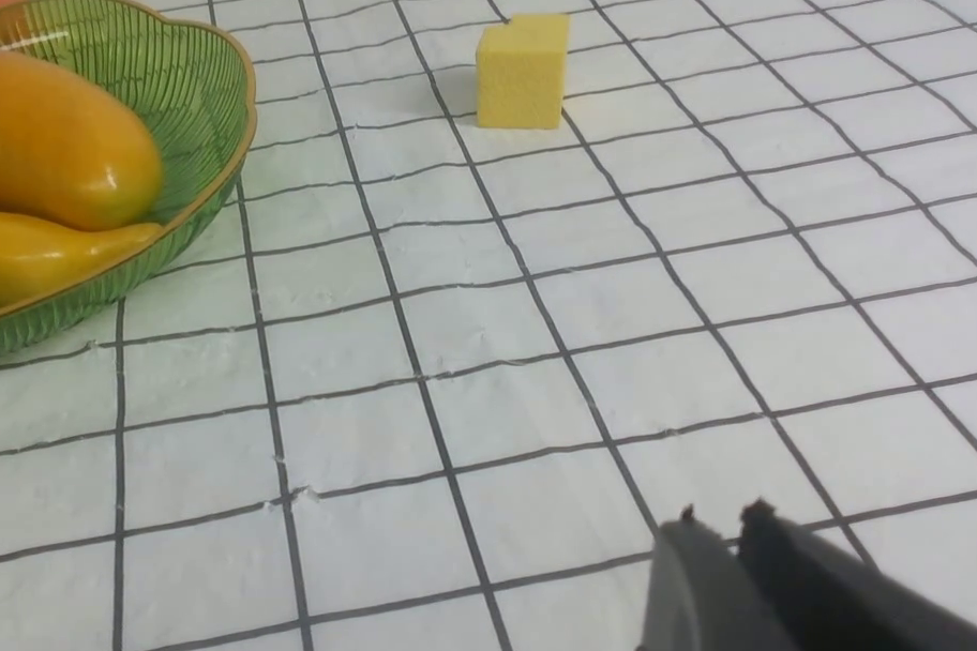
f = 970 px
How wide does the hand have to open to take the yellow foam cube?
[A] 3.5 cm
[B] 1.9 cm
A

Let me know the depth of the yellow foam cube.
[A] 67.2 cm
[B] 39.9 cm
B

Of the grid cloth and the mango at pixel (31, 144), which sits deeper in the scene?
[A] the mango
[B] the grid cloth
A

